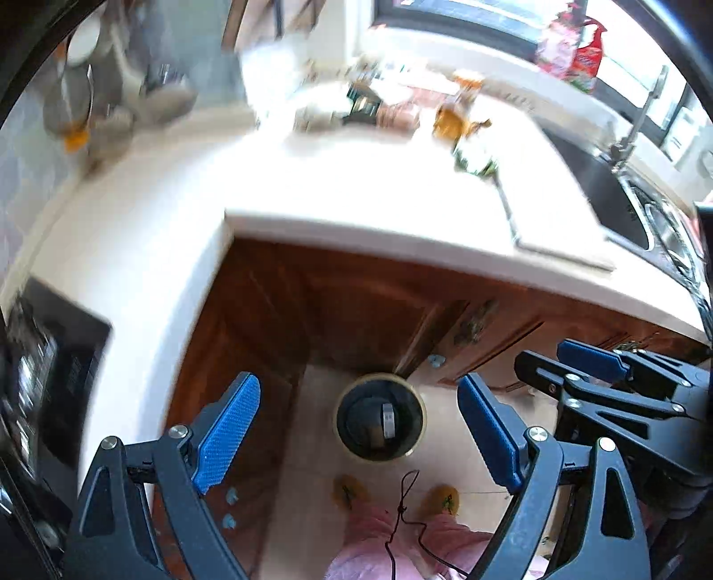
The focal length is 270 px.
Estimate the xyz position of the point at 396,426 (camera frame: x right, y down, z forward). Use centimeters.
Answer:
(13.1, 39.8, 81.7)

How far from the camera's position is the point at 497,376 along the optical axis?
0.646 m

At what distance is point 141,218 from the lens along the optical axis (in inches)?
10.48

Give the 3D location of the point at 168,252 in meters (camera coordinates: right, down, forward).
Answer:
(-0.198, -0.053, 0.238)

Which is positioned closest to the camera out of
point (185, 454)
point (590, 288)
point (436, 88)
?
point (185, 454)

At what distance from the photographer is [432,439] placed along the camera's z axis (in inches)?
32.05

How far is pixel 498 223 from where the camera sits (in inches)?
9.89

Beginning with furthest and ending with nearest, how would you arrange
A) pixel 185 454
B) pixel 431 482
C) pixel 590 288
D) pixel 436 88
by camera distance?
pixel 431 482 > pixel 436 88 > pixel 590 288 > pixel 185 454

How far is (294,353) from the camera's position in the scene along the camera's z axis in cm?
74.1

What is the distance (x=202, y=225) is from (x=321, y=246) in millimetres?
134

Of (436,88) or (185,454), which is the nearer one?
(185,454)

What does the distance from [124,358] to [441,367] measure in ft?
1.996

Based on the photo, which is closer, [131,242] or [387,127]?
[131,242]

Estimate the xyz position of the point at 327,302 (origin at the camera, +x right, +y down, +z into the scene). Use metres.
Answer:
(-0.045, 0.000, 0.440)

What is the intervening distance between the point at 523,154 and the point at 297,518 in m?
1.095

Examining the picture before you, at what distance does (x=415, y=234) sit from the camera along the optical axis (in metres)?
0.243

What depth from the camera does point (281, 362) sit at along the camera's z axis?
0.637 meters

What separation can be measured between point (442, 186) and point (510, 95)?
0.504m

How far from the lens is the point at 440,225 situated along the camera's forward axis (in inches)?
9.73

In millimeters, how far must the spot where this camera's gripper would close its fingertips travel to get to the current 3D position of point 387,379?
601

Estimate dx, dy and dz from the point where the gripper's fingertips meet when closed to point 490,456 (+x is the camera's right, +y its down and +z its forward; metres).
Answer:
(0.045, 0.017, -0.057)

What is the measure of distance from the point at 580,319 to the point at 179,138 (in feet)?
2.425

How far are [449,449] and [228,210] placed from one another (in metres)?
0.920

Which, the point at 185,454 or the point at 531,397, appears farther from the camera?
the point at 531,397

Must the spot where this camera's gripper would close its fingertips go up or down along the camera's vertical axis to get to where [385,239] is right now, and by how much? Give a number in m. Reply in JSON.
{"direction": "up", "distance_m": 0.094}

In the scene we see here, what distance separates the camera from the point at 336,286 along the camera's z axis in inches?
15.01

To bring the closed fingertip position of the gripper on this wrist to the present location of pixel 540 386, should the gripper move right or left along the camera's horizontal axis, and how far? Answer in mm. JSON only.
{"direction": "right", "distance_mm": 100}
